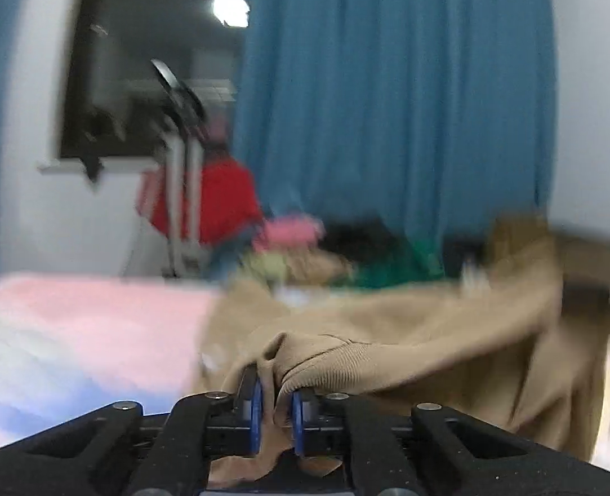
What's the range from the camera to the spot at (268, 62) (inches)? 58.8
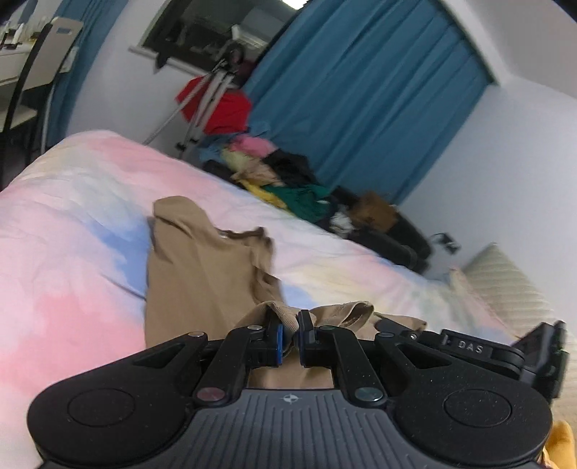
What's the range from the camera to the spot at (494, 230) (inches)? 54.9
